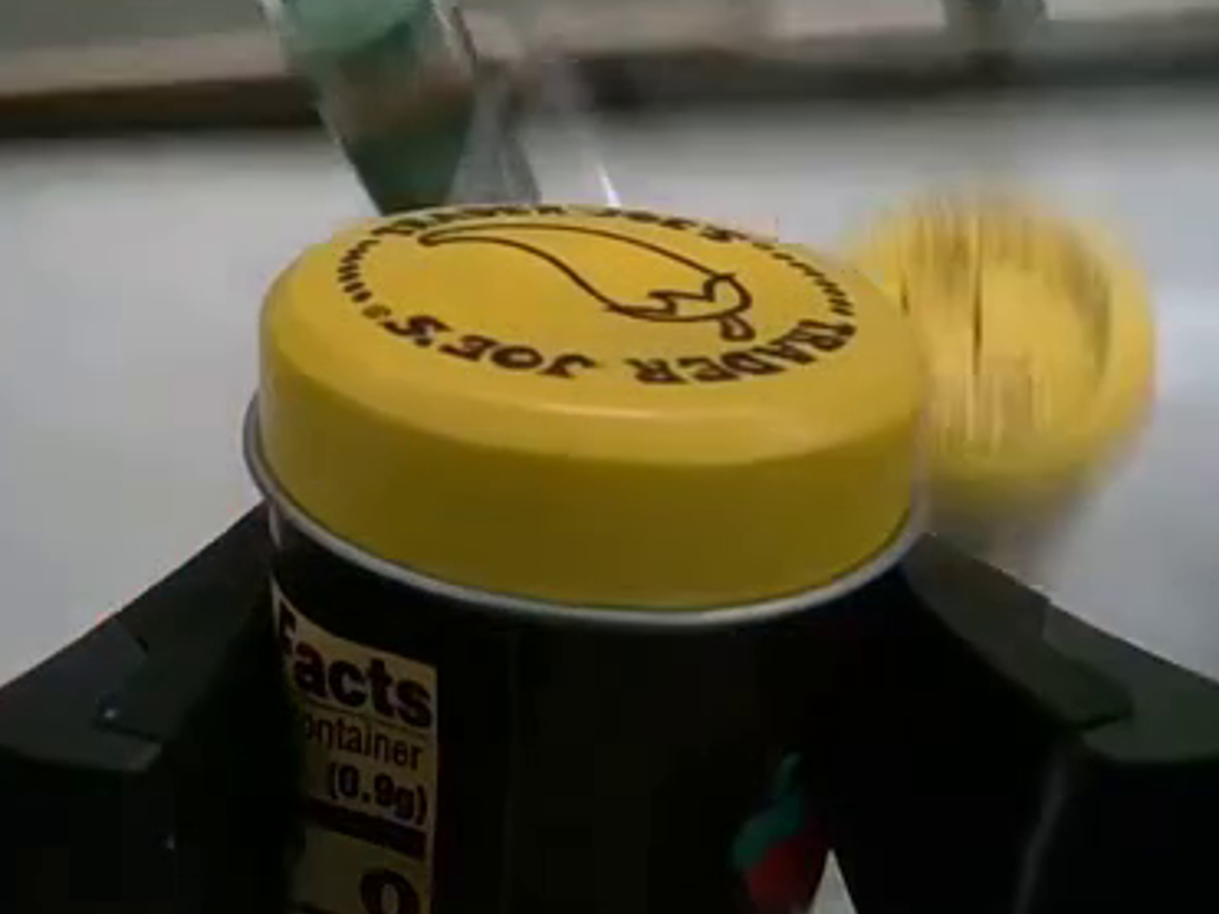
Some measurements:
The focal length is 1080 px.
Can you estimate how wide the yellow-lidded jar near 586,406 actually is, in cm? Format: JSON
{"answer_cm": 4.4}
